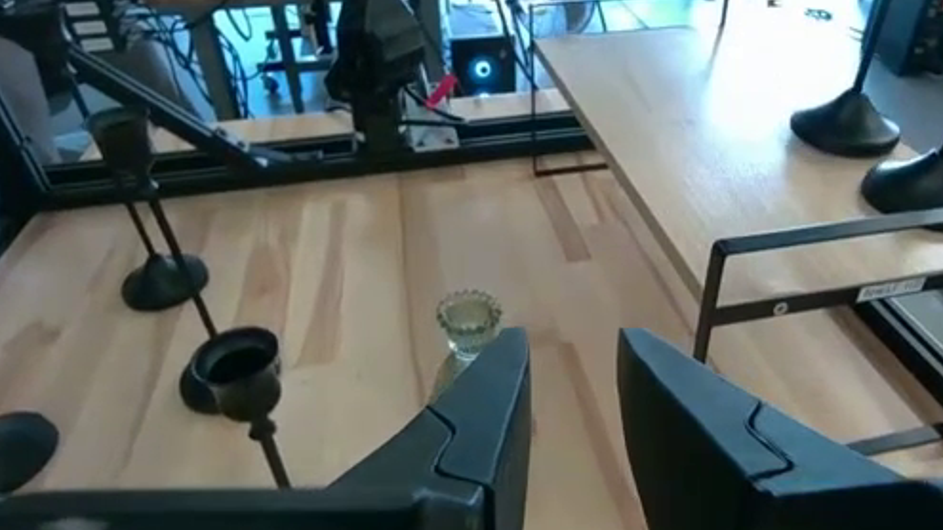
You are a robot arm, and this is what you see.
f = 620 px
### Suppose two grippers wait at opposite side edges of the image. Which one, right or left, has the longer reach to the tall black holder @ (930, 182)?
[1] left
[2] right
[1]

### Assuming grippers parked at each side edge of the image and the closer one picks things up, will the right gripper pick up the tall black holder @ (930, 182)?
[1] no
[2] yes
[2]

